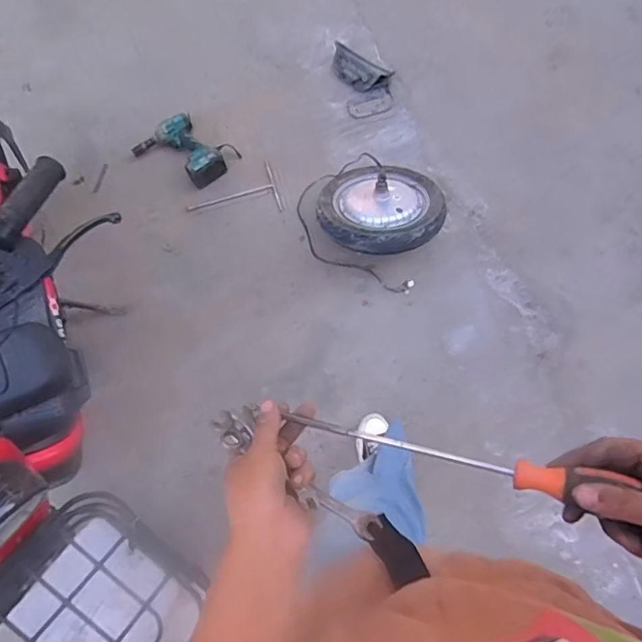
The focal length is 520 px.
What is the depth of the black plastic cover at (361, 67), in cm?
169.6
